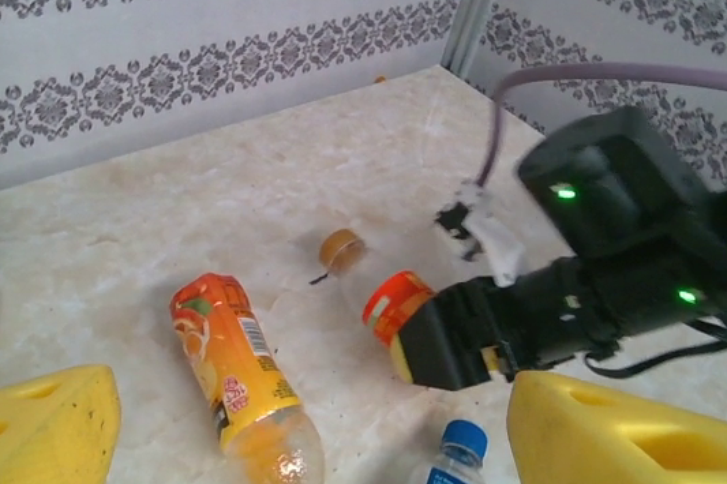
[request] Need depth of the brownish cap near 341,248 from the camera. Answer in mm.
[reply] 481 millimeters
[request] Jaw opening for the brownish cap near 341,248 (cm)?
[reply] 4.0 centimeters
